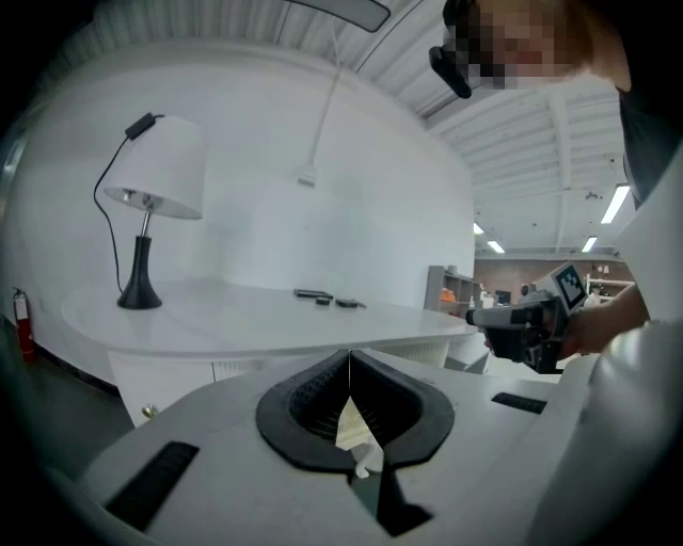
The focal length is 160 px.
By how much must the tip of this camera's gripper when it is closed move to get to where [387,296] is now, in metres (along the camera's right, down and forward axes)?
(0.272, 0.105, 0.907)

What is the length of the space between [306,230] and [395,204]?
0.646 meters

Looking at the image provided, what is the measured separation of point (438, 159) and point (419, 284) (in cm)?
129.7

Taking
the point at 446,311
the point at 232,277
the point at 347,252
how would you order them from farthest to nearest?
1. the point at 446,311
2. the point at 347,252
3. the point at 232,277

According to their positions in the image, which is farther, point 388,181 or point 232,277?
point 388,181

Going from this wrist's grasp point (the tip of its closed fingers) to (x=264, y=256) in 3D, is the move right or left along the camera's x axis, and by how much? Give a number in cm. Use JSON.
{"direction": "left", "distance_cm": 37.0}

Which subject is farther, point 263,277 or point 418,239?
point 418,239

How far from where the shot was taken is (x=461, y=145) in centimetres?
141.0

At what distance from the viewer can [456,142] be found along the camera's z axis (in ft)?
4.570

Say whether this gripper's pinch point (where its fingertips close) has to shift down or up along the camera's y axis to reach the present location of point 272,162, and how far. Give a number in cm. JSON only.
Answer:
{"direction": "up", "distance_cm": 59.5}

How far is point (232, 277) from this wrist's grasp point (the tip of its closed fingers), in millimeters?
715

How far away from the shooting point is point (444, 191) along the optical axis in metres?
1.327

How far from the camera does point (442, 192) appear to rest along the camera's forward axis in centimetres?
131.1

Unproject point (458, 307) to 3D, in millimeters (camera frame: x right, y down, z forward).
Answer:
(1162, 359, 1433)

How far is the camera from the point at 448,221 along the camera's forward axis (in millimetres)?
1358

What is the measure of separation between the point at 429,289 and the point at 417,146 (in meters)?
1.264

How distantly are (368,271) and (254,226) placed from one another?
0.646m

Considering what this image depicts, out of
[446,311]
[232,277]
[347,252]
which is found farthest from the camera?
[446,311]

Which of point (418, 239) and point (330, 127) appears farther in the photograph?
point (418, 239)

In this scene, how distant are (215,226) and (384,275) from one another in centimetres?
94.2

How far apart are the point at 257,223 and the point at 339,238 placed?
41.2 centimetres

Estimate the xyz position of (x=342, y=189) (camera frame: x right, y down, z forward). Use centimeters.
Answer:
(-1.5, -46.5, 83.7)

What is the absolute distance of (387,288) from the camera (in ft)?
3.327

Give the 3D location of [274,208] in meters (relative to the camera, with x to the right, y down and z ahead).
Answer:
(-0.325, -0.300, 0.688)

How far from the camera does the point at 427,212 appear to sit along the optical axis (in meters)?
1.190

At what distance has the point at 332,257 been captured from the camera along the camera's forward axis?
830 mm

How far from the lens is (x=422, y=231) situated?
1.158m
